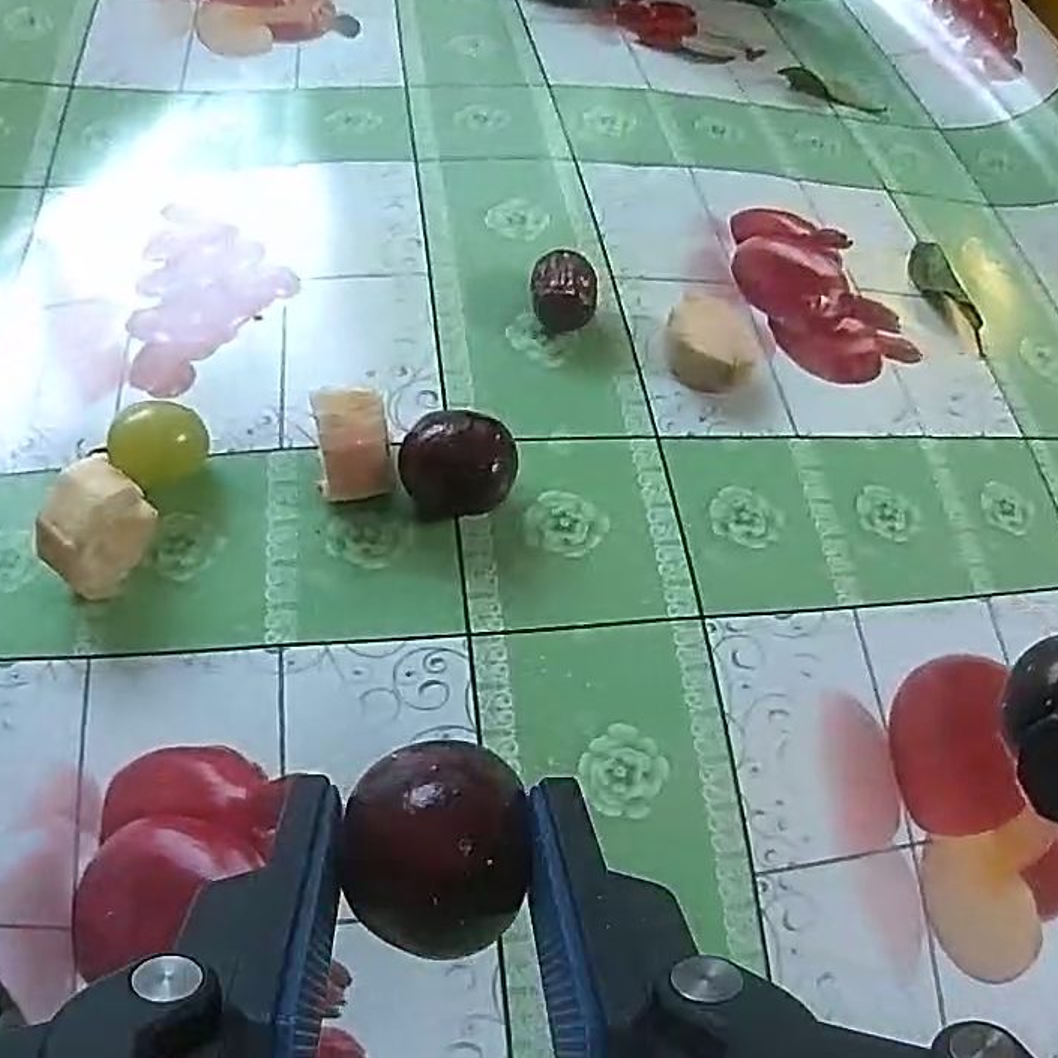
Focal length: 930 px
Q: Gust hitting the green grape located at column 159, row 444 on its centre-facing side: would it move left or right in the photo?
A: left
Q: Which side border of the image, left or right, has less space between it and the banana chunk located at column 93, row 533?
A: left
